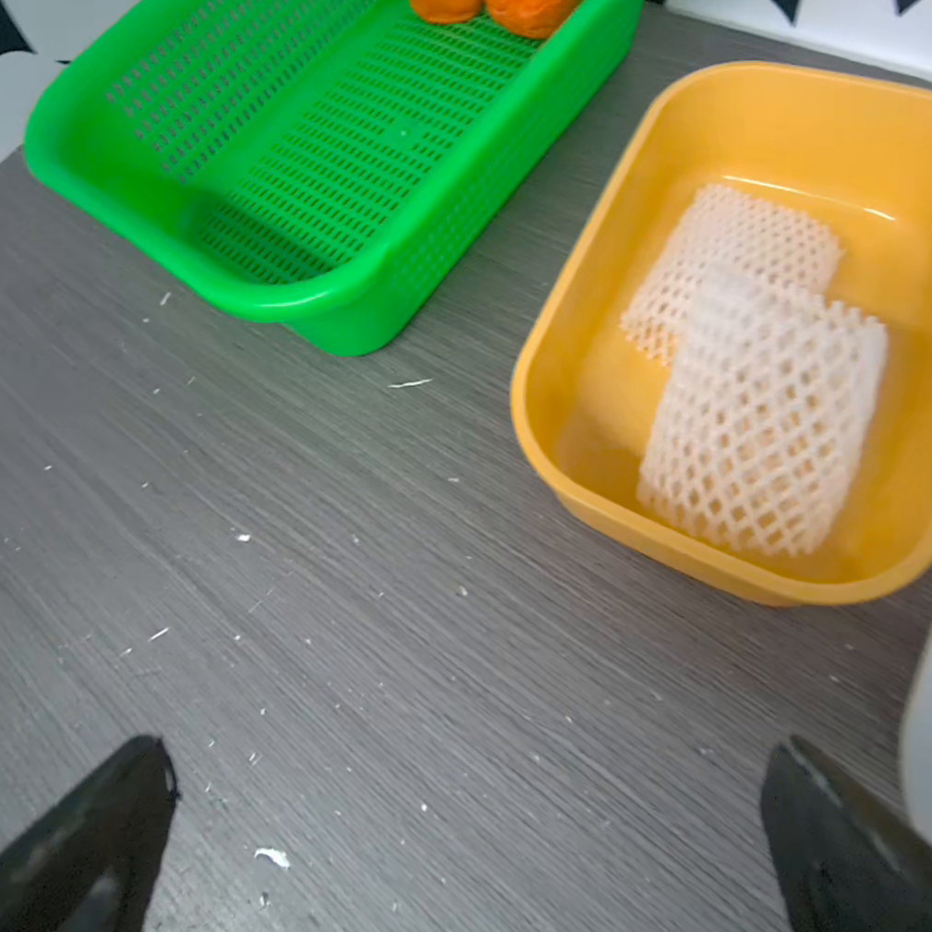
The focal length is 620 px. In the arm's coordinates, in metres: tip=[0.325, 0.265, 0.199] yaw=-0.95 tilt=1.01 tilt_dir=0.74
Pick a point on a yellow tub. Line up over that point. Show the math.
Yellow tub: pixel (592, 464)
Going straight down, the gripper lands at: (562, 792)
Error right in the picture ≈ 0.023 m
Error up in the picture ≈ 0.130 m
Picture right, in the arm's axes = (cos(yaw), sin(yaw)) = (cos(-0.95), sin(-0.95)) = (0.582, -0.813)
Picture up, in the arm's axes = (-sin(yaw), cos(yaw)) = (0.813, 0.582)
Move = error right * picture right + error up * picture up = 0.023 * (0.582, -0.813) + 0.130 * (0.813, 0.582) = (0.119, 0.057) m
Goal = tip + move = (0.325, 0.265) + (0.119, 0.057) = (0.444, 0.322) m
Distance to move = sqrt(0.119^2 + 0.057^2) = 0.132 m
Lined up before moving (within 0.02 m)? 0.132 >= 0.02, so no
